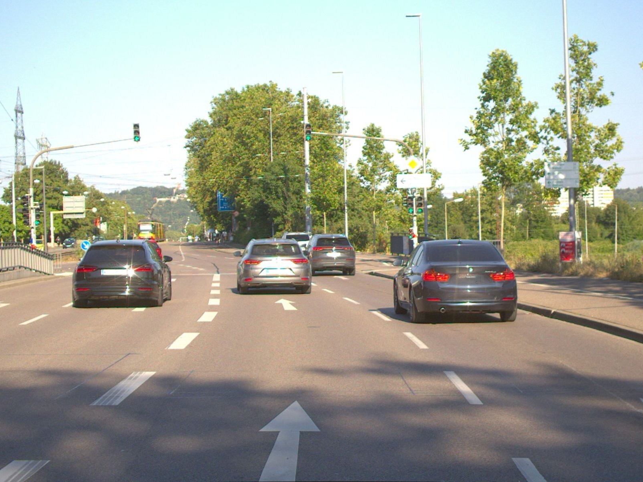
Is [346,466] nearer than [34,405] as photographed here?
Yes

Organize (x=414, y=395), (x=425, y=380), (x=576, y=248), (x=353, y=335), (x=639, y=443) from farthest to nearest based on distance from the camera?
(x=576, y=248), (x=353, y=335), (x=425, y=380), (x=414, y=395), (x=639, y=443)

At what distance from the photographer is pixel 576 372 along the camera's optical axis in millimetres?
15050

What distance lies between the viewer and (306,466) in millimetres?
9096

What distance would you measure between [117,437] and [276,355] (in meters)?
6.93

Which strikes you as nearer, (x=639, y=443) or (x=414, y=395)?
(x=639, y=443)

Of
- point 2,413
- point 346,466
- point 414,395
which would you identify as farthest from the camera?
point 414,395

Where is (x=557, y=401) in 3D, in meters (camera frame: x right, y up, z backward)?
(2.16, -1.46, -12.63)

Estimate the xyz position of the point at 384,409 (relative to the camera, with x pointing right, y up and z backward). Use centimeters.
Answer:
(56, -148, -1211)

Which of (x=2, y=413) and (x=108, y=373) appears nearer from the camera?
(x=2, y=413)

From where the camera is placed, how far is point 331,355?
17.3 m

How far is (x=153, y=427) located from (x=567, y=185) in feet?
100

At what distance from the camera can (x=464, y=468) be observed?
9.03 m

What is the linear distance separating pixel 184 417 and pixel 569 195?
114 feet

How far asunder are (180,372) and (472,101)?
48.7m

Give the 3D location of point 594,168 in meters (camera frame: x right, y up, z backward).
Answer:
(8.65, 2.28, -43.49)

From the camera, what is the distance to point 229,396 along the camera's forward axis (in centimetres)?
1310

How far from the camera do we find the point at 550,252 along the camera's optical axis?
142ft

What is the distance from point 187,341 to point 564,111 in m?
27.8

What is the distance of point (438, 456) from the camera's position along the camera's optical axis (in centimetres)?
949

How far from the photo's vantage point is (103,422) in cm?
1131

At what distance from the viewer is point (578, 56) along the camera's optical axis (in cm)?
4022

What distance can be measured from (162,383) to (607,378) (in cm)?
467
